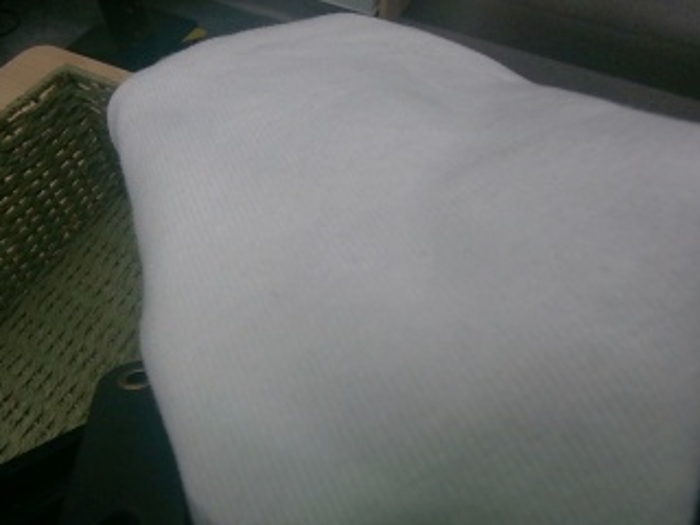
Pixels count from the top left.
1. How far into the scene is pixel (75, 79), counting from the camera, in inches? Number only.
12.3
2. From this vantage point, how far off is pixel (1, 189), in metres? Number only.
0.293
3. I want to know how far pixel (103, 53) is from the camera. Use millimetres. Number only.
1454
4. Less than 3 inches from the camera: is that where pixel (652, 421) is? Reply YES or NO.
YES
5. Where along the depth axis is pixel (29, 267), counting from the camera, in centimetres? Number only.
33.7
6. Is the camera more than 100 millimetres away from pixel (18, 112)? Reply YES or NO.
YES
